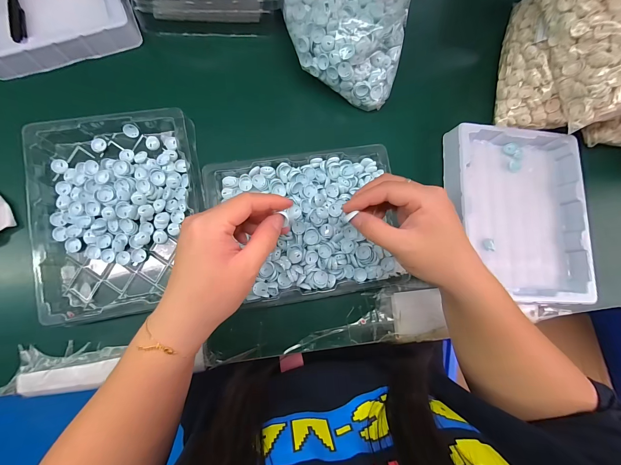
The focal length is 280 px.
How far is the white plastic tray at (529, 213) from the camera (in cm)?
35.5
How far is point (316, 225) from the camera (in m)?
0.315
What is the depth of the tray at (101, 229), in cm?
31.5
